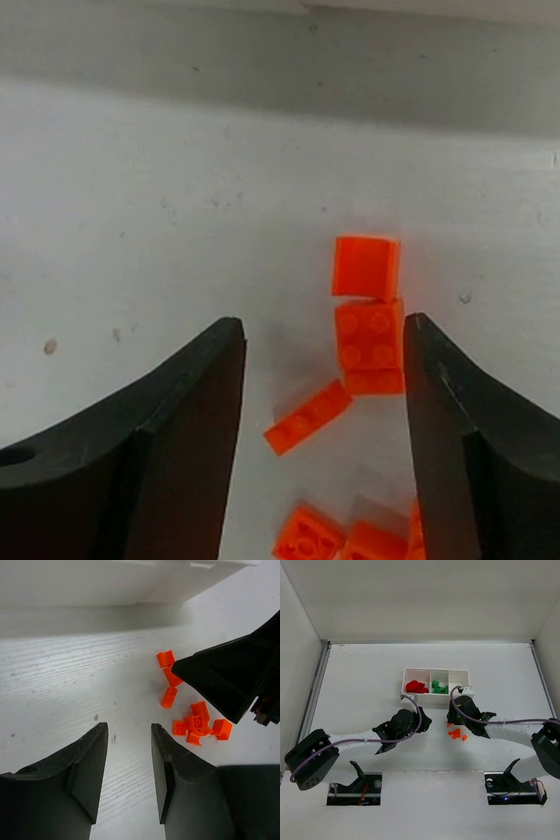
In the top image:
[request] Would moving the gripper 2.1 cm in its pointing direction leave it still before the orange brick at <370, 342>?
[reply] no
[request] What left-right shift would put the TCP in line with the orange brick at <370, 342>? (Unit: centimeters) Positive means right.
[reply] 1.1
